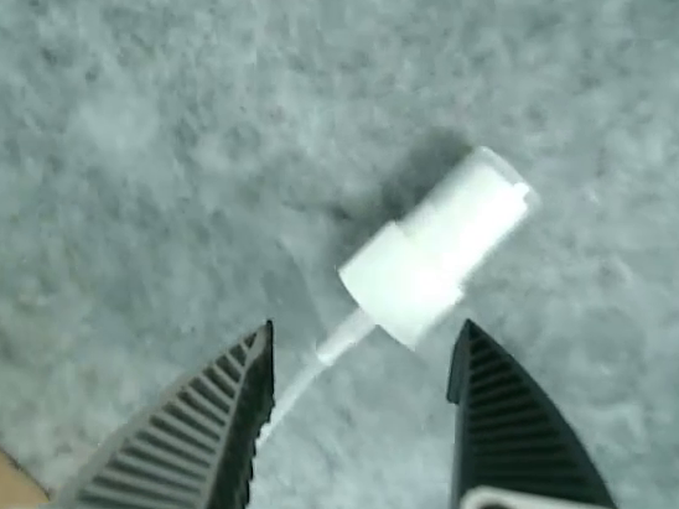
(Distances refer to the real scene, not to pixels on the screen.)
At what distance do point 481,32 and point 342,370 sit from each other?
3.48 inches

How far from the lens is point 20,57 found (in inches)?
4.62

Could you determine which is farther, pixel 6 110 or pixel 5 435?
pixel 5 435

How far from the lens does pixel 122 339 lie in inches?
5.70

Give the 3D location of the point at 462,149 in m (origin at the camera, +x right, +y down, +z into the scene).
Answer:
(0.027, -0.023, 0.126)

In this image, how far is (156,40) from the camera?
0.383 feet

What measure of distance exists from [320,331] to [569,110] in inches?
3.07

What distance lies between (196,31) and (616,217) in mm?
103

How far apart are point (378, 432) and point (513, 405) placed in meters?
0.068

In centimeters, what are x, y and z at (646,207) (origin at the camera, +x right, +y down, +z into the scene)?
(7.2, -1.1, 13.3)

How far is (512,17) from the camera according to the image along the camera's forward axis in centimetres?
11.5

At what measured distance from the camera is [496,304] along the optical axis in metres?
0.142

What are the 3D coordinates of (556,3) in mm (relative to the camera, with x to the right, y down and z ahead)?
(44, -50, 114)

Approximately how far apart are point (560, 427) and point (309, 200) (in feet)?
0.233

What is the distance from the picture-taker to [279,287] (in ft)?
0.456

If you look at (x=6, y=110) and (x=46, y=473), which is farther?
(x=46, y=473)

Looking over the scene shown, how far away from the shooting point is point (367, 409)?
15.6 cm

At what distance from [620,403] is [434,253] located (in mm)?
77

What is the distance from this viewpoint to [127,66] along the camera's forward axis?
0.119 metres

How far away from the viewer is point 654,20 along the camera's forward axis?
11.6cm
